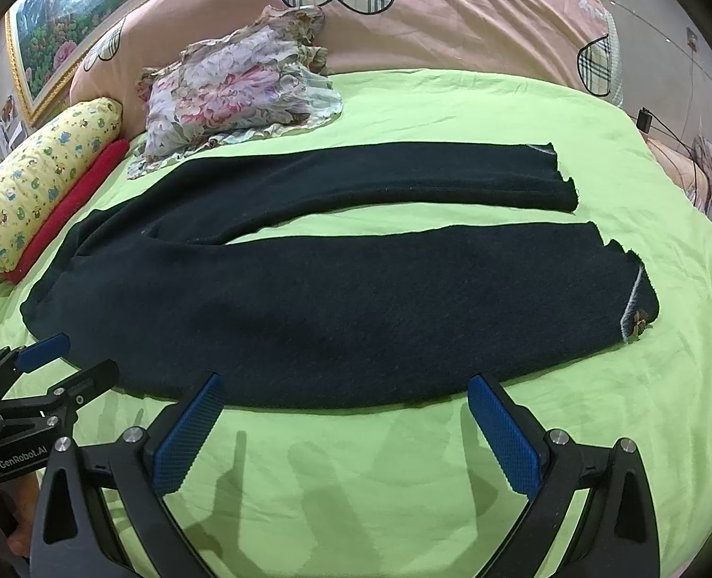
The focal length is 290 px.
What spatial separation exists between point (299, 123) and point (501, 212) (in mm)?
353

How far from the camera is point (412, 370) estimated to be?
0.131 m

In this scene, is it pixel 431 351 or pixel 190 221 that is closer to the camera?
pixel 431 351

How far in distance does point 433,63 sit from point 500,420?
1.920 feet

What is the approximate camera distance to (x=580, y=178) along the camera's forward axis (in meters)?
0.230

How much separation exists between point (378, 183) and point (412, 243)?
0.305 ft

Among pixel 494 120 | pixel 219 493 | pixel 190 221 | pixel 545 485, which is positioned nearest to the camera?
pixel 545 485

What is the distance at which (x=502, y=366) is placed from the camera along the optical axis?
0.401 feet

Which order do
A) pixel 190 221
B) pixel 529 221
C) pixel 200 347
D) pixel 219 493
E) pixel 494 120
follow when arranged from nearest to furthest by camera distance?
pixel 219 493 < pixel 200 347 < pixel 529 221 < pixel 190 221 < pixel 494 120

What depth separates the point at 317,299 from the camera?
0.162 metres

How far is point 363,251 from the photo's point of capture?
0.178m

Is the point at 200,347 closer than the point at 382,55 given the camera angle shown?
Yes

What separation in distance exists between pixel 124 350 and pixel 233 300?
106mm

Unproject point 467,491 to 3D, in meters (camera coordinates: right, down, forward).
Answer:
(0.047, 0.085, 0.094)

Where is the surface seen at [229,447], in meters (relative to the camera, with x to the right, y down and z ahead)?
(-0.064, 0.081, 0.123)

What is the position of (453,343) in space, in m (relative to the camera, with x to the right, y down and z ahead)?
(0.048, 0.026, 0.135)

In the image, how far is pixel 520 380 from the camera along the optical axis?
11.9 cm

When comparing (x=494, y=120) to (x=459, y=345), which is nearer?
(x=459, y=345)

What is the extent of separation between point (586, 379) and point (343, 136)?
0.381 m

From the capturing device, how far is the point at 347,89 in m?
0.434

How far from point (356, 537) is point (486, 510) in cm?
5.5

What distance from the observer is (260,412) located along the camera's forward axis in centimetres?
13.4

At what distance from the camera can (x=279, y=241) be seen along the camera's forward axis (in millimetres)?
197
